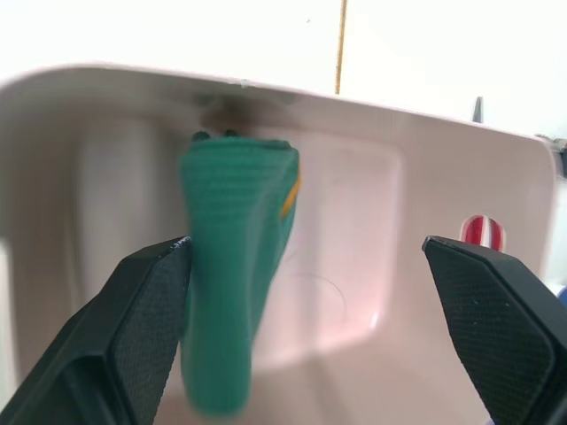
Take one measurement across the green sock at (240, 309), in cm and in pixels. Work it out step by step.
Real size ≈ 9.3 cm
Edges: (240, 135), (241, 409)
Apparent size = √((241 − 240)² + (409 − 135)²) = 274 px
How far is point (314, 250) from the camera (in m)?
0.233
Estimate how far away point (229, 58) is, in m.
0.181
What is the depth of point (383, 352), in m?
0.240
